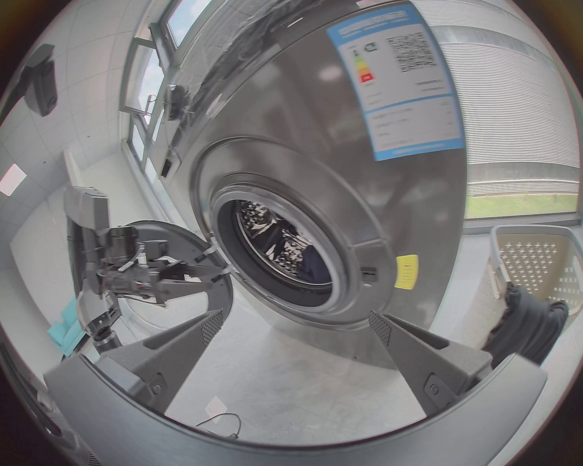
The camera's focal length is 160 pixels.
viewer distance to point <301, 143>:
13 cm.
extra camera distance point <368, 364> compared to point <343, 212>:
23 cm.
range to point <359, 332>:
27 cm.
